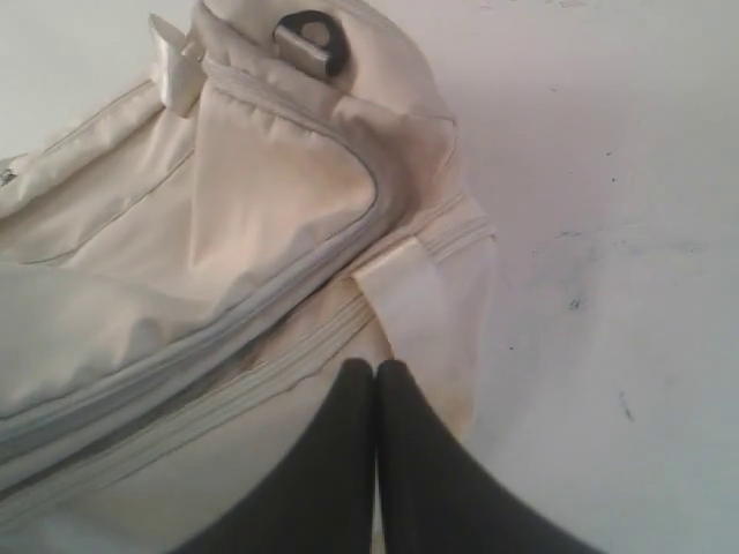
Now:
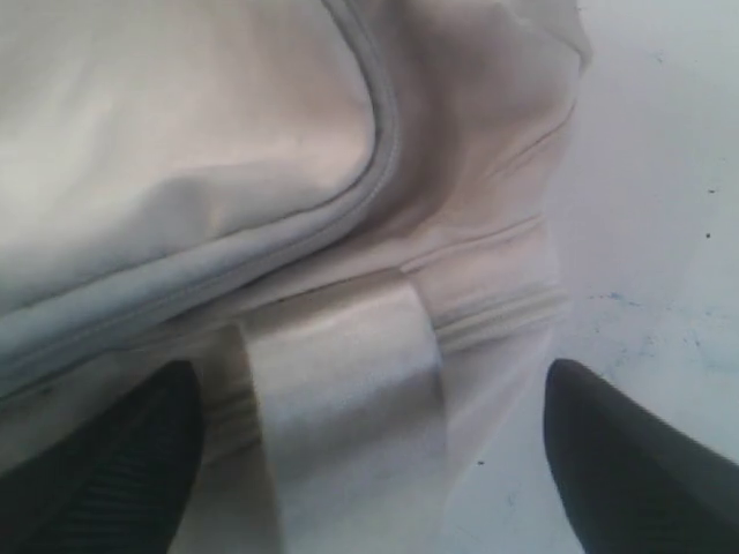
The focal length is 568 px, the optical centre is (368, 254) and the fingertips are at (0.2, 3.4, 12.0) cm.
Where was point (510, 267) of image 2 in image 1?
[454, 213]
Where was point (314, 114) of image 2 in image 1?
[347, 184]
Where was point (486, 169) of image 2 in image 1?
[431, 182]
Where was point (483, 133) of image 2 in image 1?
[424, 168]
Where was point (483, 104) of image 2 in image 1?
[418, 156]
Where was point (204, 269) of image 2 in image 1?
[323, 253]
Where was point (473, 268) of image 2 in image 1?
[437, 222]
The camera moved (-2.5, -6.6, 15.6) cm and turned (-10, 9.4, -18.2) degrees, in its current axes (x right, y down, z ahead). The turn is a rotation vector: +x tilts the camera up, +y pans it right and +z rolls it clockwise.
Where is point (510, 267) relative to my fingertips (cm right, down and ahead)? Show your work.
Match in image 1: (454, 213)
Lens distortion: small
Corrected for the turn = (454, 213) rotated by (10, -9.4, 18.2) degrees = (387, 129)
Disparity in y = 129 - 267 = -138 px
Pixels from centre = 129 - 254 = -125 px
Depth = (focal length * move down - pixels from centre * move ahead) / disparity = (568 * (-6.6) - (-125) * 15.6) / (-138) = (-3748.8 - (-1950)) / (-138) = -1798.8 / (-138) = 13.0 cm
Right of the camera = (x - centre x) * depth / focal length = (510 - 368) * 13.0 / 568 = 3.2 cm
Down from the camera = (y - centre y) * depth / focal length = (267 - 254) * 13.0 / 568 = 0.3 cm
Offset = (right, down, depth) - fingertips = (3.2, 0.3, 13.0) - (0.2, 3.4, 12.0) = (3.0, -3.1, 1.0) cm
Would closing now pinch that exact spot? no
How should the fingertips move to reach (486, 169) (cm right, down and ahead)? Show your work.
Match in image 1: (431, 182)
Lens distortion: small
Corrected for the turn = (431, 182) rotated by (10, -9.4, 18.2) degrees = (375, 90)
Disparity in x = 375 - 486 = -111 px
Pixels from centre = 375 - 368 = 7 px
Depth = (focal length * move right - pixels from centre * move ahead) / disparity = (568 * (-2.5) - 7 * 15.6) / (-111) = (-1420 - 109.2) / (-111) = -1529.2 / (-111) = 13.8 cm
Right of the camera = (x - centre x) * depth / focal length = (486 - 368) * 13.8 / 568 = 2.9 cm
Down from the camera = (y - centre y) * depth / focal length = (169 - 254) * 13.8 / 568 = -2.1 cm
Offset = (right, down, depth) - fingertips = (2.9, -2.1, 13.8) - (0.2, 3.4, 12.0) = (2.7, -5.5, 1.8) cm
Would closing now pinch that exact spot? no
